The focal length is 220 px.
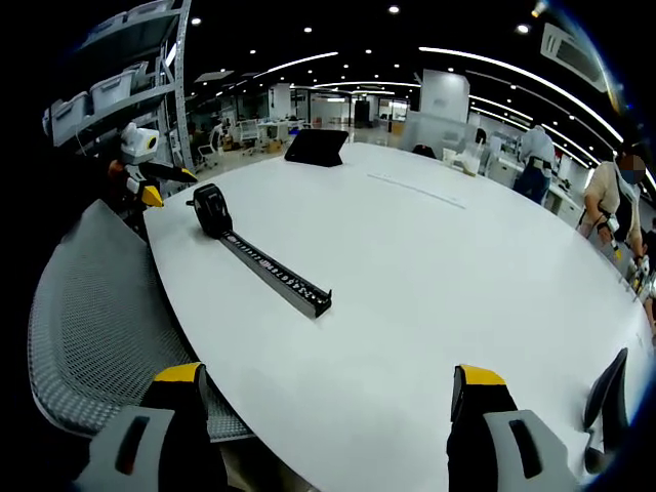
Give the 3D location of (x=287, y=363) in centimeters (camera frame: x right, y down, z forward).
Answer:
(-3.9, 9.4, 18.0)

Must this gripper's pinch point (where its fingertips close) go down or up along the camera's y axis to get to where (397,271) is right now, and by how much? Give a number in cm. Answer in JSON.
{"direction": "up", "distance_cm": 4.8}

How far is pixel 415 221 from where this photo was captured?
37.3 cm

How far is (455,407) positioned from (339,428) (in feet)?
0.34

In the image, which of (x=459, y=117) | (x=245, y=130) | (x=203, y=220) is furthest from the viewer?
(x=245, y=130)

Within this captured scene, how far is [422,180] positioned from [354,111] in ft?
19.23

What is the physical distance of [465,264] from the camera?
283 millimetres

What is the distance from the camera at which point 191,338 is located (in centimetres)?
19.1

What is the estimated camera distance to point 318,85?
471.0 centimetres

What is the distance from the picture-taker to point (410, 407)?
14.5 cm

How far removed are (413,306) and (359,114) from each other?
6.25m

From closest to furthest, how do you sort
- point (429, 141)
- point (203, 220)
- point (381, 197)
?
point (203, 220) → point (381, 197) → point (429, 141)

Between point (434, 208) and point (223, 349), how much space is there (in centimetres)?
45.1

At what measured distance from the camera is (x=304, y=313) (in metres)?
0.23

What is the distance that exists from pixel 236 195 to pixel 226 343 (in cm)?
39.0

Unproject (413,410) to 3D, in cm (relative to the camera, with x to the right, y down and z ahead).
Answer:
(7.1, 12.7, 14.3)

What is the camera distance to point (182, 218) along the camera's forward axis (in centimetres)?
40.3

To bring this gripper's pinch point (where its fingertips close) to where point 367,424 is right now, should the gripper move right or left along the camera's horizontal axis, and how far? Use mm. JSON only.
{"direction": "right", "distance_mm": 26}

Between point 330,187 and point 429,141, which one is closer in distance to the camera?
point 330,187

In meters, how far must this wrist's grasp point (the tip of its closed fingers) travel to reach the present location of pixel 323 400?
0.06

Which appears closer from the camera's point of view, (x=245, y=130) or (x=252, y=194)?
(x=252, y=194)

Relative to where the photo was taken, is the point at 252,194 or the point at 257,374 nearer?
the point at 257,374

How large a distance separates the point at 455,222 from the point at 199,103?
6.39m

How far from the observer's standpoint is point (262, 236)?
33.6 cm

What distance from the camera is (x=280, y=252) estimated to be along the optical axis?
0.30 metres

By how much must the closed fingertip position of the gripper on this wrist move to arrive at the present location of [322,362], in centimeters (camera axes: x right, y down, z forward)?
(-1.1, 3.0, 5.7)

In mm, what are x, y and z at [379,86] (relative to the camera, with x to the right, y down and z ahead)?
(1323, -4654, 4315)
